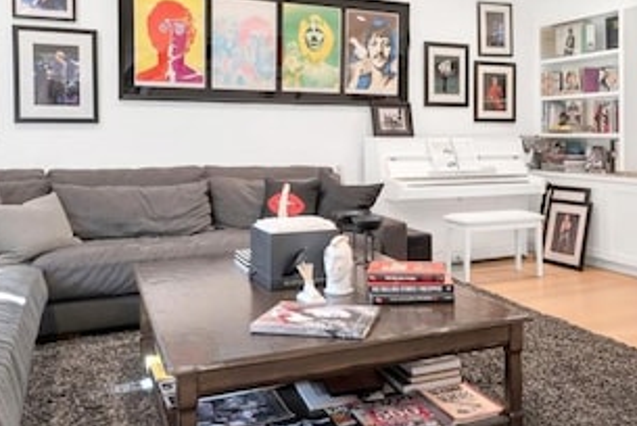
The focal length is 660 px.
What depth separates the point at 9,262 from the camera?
11.3 feet

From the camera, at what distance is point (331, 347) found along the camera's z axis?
6.26ft

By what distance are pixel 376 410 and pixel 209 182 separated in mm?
2437

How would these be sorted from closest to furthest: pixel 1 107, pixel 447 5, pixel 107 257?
pixel 107 257
pixel 1 107
pixel 447 5

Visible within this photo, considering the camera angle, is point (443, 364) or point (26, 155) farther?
point (26, 155)

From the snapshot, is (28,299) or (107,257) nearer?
(28,299)

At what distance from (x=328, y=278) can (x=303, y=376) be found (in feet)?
1.70

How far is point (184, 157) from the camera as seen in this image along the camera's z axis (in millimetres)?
4608

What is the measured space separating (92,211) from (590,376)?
9.00 ft

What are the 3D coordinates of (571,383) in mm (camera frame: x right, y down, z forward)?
(1027, 681, 2674)

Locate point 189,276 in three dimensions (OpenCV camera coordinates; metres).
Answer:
(-0.49, 0.24, 2.71)

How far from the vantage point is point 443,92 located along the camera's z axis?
5.28m

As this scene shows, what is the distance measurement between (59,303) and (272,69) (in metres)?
2.14

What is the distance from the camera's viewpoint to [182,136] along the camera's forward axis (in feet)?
15.0

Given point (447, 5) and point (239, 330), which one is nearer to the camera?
point (239, 330)

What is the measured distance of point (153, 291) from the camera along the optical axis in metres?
2.50

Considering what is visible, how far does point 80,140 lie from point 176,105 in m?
0.63

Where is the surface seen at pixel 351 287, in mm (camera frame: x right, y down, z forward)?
(130, 260, 2439)

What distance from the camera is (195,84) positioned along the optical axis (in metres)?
4.54

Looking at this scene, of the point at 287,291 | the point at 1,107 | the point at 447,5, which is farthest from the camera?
the point at 447,5

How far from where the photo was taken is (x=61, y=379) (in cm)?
293

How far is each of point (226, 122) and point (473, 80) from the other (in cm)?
210

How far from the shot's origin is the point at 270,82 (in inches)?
186
